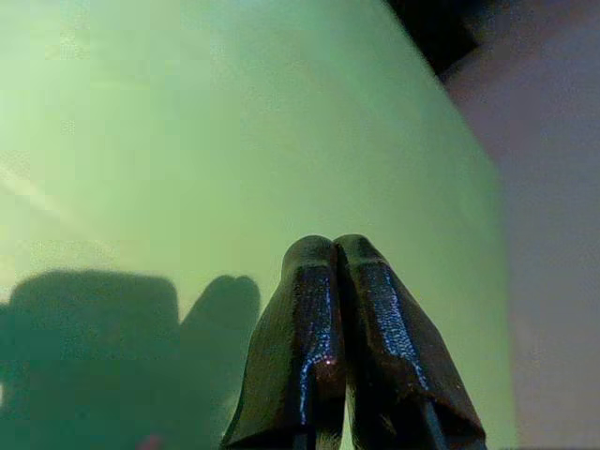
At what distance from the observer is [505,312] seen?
360 mm

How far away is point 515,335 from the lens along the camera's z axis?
14.15 inches

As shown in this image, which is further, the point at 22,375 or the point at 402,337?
the point at 22,375

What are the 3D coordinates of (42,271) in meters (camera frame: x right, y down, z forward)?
(-0.076, 0.014, 0.111)

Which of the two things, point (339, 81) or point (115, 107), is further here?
point (339, 81)

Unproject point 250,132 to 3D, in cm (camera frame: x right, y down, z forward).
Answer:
(-2.4, -4.8, 19.3)

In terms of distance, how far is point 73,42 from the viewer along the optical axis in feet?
0.467

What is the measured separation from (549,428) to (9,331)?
0.375 m

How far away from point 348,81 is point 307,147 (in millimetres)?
98

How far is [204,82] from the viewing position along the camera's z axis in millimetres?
182

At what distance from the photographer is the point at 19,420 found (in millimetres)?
96

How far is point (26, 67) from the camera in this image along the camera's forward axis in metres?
0.128

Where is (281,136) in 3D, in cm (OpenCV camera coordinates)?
(-0.9, -4.9, 20.9)

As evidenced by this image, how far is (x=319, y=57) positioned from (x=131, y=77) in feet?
0.501

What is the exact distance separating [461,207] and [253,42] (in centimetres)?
25.8

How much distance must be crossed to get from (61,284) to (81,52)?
0.091 meters

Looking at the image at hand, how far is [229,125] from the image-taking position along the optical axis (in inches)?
7.25

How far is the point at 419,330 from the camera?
6.6 cm

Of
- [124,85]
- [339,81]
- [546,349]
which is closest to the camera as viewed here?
[124,85]

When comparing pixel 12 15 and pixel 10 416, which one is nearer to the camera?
pixel 10 416

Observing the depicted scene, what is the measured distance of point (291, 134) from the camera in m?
0.215

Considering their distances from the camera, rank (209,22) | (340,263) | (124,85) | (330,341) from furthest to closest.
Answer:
(209,22) → (124,85) → (340,263) → (330,341)
